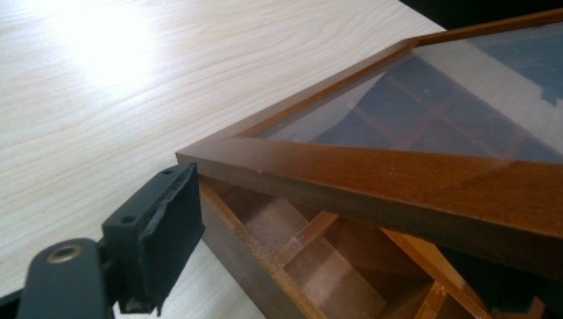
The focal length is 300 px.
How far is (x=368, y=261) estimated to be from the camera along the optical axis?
18.4cm

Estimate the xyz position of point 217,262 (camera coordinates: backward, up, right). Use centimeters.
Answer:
(-18.1, -6.3, -3.9)

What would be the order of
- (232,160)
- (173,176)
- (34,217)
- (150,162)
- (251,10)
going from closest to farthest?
(173,176) < (232,160) < (34,217) < (150,162) < (251,10)

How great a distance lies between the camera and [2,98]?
8.42 inches

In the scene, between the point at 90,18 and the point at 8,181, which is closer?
the point at 8,181

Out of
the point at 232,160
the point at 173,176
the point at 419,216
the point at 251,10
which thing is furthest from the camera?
the point at 251,10

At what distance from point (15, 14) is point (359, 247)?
1.169ft

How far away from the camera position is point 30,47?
25.0 cm

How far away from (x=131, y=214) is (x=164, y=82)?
223mm

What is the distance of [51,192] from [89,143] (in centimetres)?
4.2

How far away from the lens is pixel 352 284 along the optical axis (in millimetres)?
188

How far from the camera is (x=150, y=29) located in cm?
30.4

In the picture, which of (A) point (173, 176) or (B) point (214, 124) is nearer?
(A) point (173, 176)

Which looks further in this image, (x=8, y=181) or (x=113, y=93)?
(x=113, y=93)

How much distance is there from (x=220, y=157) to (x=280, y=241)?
95 millimetres

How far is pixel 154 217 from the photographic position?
0.07m

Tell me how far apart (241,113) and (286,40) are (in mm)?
144

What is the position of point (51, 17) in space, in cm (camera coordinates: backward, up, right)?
(-27.9, 13.5, -21.8)

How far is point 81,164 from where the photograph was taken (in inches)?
7.79

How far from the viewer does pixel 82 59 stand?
0.26 m

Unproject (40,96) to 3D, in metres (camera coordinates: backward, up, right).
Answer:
(-0.223, 0.048, -0.183)

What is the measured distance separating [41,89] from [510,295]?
29.8 cm

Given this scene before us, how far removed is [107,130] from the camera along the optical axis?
0.22 m
